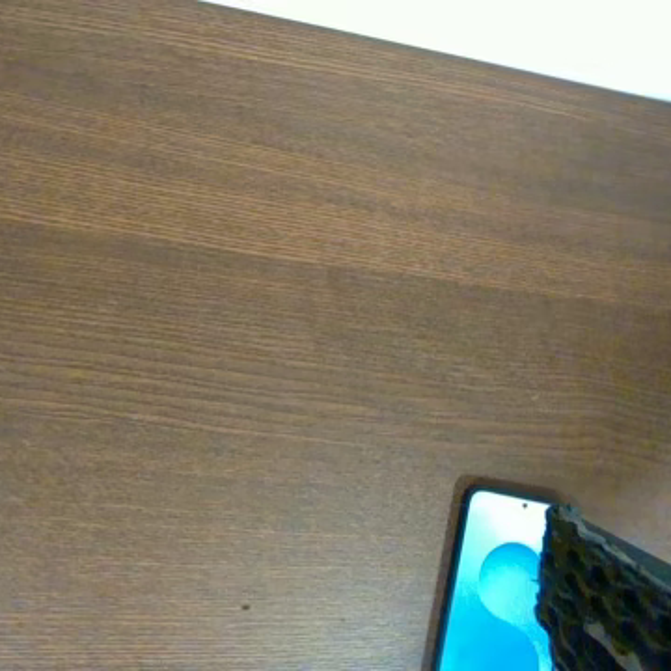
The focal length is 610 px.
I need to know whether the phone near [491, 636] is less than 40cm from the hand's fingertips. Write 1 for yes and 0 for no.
1

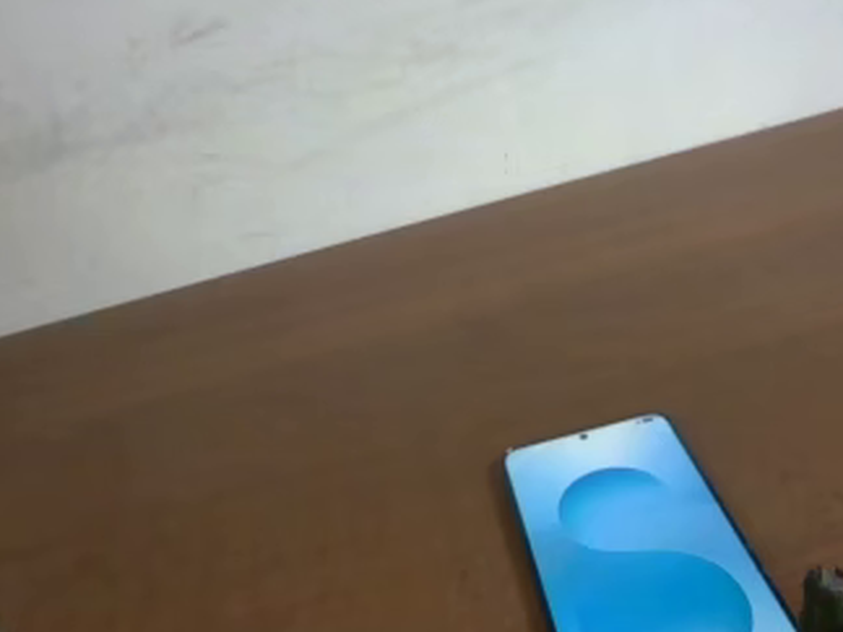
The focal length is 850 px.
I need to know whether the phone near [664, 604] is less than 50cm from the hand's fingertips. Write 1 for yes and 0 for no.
1

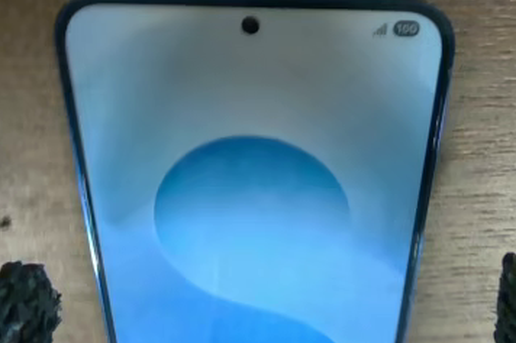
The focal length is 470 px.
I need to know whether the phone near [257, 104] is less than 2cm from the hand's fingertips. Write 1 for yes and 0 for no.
0

